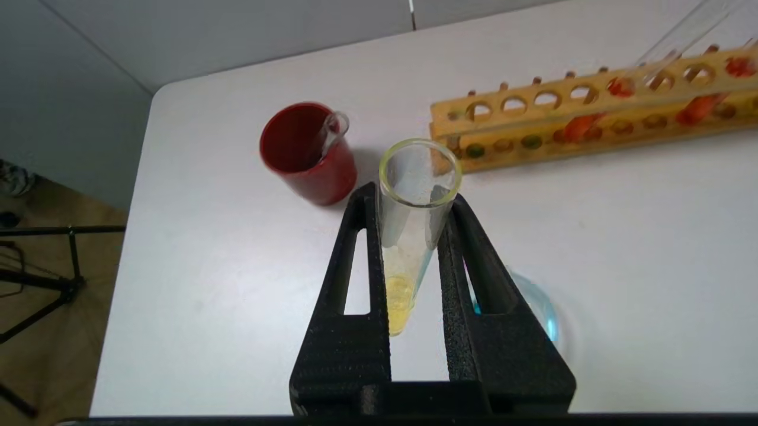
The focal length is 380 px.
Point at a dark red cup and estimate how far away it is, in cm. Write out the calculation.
Pixel: (322, 179)
Edge pixels: (285, 108), (329, 204)
Span in pixels = √((329 - 285)² + (204 - 108)²) = 106 px
Physical span ≈ 11.0 cm
Depth = focal length · physical span / span in pixels = 380 · 11.0 / 106 = 39.4 cm
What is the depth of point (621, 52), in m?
0.433
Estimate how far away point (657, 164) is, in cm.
38.1
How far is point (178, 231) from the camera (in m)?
0.469
